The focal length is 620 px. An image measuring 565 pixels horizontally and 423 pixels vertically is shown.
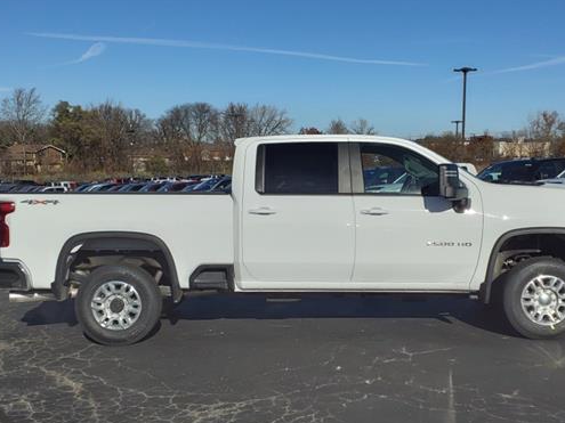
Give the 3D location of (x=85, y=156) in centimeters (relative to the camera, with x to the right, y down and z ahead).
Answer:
(-2514, -696, 8047)

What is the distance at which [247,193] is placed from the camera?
5813mm

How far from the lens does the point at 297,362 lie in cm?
537

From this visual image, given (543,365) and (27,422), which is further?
(543,365)

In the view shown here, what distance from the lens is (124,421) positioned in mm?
4210

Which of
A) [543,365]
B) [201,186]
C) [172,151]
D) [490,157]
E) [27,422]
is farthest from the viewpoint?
[172,151]

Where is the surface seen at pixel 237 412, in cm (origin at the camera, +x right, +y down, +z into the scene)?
(-31, 140, 431)

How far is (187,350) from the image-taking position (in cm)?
580

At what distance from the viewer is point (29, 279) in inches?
232

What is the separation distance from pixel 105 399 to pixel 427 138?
160ft

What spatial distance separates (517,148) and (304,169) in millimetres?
46432

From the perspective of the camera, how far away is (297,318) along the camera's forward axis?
22.7ft

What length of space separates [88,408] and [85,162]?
78982 mm

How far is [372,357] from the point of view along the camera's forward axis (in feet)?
17.8

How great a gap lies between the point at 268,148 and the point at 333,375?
222 cm

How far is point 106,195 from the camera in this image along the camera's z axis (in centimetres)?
584

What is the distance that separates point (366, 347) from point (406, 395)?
1.22 meters

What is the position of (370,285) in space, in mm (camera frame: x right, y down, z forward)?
(829, 699, 5835)

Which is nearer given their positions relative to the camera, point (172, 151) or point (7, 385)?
point (7, 385)

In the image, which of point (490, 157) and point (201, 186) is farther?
point (490, 157)

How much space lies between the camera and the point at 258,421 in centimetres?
414

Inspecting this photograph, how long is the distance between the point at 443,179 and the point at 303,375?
2076mm

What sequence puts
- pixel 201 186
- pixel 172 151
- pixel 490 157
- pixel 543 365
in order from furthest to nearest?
pixel 172 151
pixel 490 157
pixel 201 186
pixel 543 365
